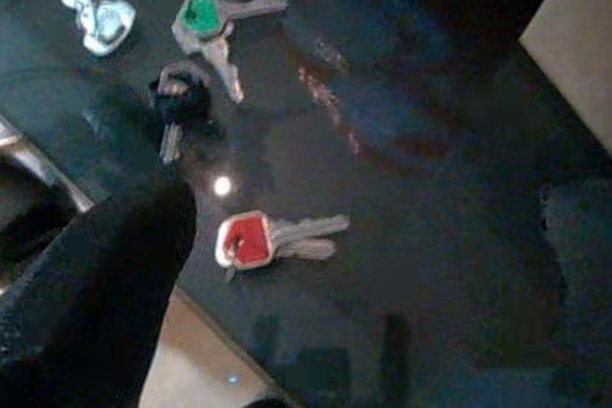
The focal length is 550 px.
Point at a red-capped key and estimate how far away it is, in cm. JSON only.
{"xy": [251, 237], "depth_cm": 21.8}
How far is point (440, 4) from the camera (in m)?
0.26
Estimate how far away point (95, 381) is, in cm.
6.6
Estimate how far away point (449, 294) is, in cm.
21.7
